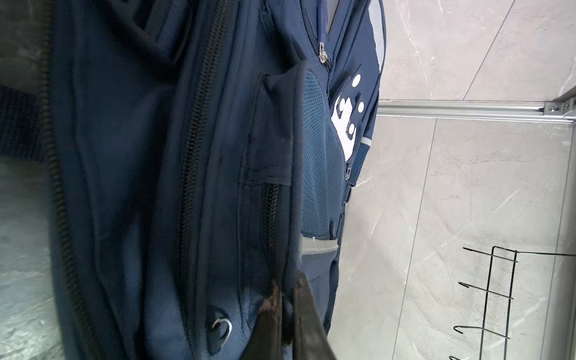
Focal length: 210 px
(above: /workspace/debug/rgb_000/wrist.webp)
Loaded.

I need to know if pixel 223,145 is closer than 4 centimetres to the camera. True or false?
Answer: false
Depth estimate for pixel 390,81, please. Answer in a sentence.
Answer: From where the picture was taken, pixel 390,81 is about 50.6 centimetres away.
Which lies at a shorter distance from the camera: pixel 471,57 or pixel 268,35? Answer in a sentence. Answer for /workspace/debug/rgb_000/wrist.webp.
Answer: Out of pixel 471,57 and pixel 268,35, closest to the camera is pixel 268,35.
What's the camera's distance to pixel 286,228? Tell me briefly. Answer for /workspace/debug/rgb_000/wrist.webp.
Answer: Pixel 286,228 sits 8.7 centimetres from the camera.
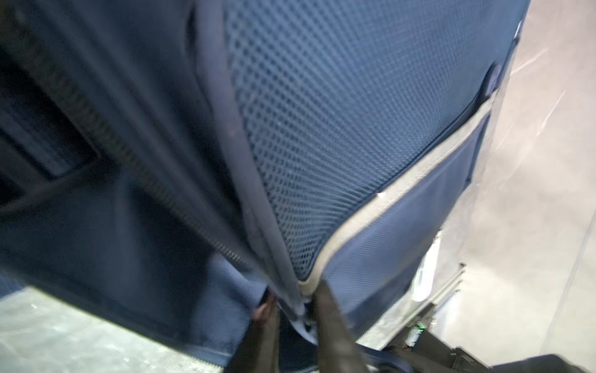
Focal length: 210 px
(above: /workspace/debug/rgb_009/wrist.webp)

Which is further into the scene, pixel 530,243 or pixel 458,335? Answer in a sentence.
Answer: As for pixel 530,243 and pixel 458,335, the farther away is pixel 458,335.
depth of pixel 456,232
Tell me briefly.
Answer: The camera is separated from pixel 456,232 by 50.2 centimetres.
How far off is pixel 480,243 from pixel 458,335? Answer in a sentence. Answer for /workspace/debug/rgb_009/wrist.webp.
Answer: The real-world distance between pixel 458,335 and pixel 480,243 is approximately 29.1 centimetres.
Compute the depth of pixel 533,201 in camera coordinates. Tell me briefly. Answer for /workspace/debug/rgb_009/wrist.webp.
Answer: Pixel 533,201 sits 49.3 centimetres from the camera.
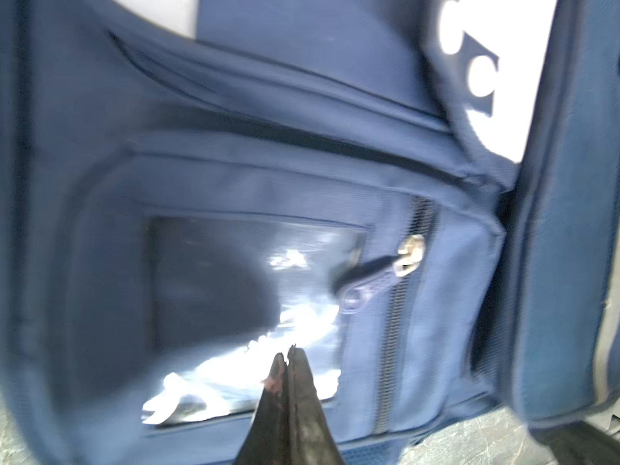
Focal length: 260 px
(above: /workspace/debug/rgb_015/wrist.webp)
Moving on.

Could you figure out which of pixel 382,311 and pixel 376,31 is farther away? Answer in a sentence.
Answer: In terms of distance to the camera, between pixel 382,311 and pixel 376,31 the larger belongs to pixel 382,311.
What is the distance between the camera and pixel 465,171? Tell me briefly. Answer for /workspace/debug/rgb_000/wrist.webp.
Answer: The range from the camera to pixel 465,171 is 52.7 centimetres.
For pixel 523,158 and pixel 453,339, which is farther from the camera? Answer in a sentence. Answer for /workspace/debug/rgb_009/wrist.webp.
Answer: Of the two, pixel 523,158 and pixel 453,339, the farther is pixel 453,339.
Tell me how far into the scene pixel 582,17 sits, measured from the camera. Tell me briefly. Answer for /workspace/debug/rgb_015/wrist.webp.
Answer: Looking through the camera, pixel 582,17 is about 13.3 centimetres away.
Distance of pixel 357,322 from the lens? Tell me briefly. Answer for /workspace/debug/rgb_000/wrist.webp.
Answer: The camera is separated from pixel 357,322 by 59.9 centimetres.
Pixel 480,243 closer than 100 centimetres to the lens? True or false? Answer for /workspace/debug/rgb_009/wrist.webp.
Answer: true
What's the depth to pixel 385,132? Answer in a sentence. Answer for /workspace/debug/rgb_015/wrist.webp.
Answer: By my estimate, pixel 385,132 is 9.7 centimetres from the camera.
